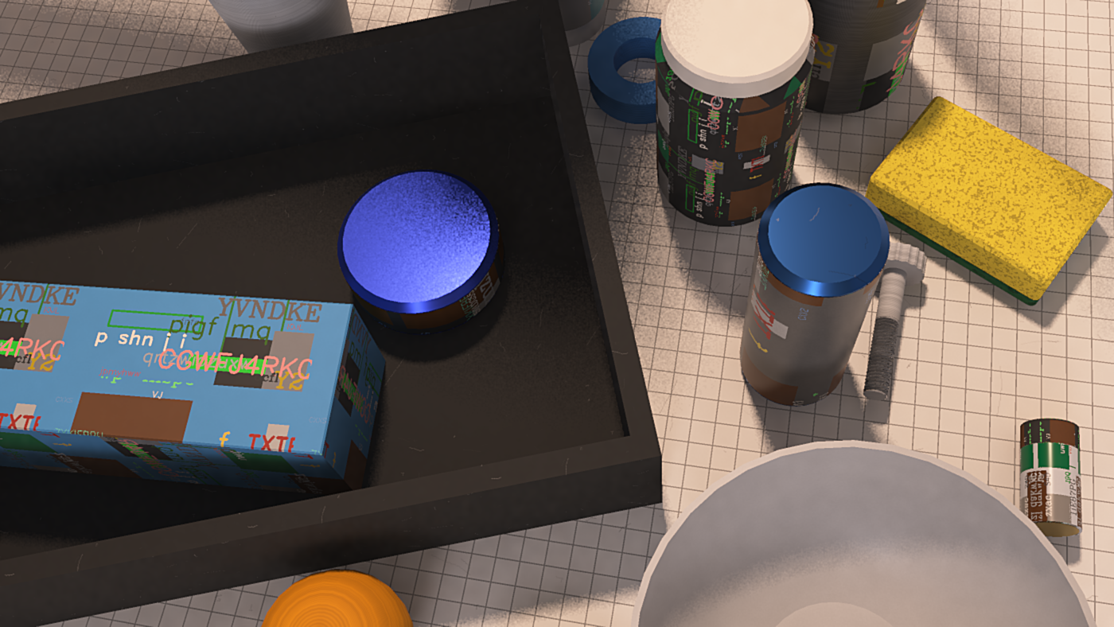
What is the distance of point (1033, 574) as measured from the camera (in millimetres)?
476

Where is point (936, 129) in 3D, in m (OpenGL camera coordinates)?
(0.200, 0.097, -0.599)

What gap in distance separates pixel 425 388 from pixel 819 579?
0.712 ft

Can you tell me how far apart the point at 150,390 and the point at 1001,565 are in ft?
1.269

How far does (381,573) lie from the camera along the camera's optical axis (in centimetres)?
55.3

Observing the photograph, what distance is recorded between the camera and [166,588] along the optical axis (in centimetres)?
53.7

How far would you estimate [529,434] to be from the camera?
0.574 metres

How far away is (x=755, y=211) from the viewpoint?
60.1 centimetres

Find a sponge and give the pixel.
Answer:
(986, 199)

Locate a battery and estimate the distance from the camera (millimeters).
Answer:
(1051,476), 519 millimeters

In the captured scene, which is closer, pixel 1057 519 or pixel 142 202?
pixel 1057 519

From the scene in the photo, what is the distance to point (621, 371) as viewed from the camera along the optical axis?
50.6 centimetres

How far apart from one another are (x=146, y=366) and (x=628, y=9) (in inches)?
13.78

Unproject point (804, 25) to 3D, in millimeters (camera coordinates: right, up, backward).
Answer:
(110, 128, -508)

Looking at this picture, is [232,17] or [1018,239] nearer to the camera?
[1018,239]

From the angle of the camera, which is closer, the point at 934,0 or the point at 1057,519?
the point at 1057,519

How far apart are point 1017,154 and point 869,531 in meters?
0.216

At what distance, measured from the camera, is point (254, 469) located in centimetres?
53.9

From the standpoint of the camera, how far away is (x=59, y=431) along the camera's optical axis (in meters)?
0.519
